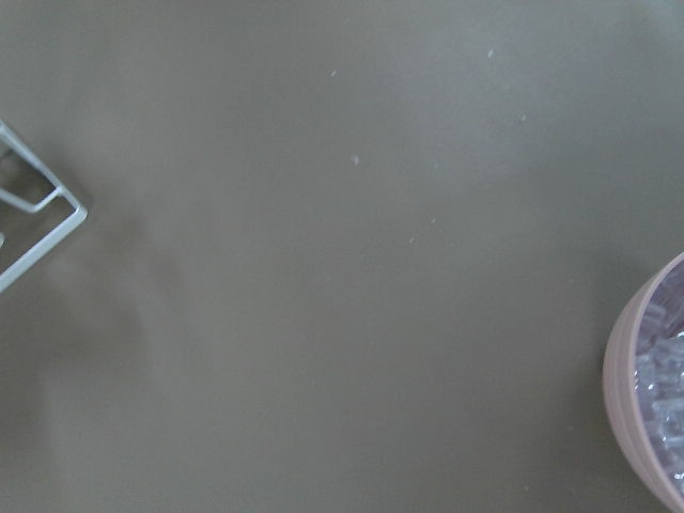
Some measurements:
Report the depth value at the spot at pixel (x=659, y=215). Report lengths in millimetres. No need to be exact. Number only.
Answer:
421
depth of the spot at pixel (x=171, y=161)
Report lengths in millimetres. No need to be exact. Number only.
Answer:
421
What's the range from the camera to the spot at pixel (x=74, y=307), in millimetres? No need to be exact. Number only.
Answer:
384
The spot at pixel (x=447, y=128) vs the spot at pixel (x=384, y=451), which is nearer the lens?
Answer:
spot at pixel (x=384, y=451)
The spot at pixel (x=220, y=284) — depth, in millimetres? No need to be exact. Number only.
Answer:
393
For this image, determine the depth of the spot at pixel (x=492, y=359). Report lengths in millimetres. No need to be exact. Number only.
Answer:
382
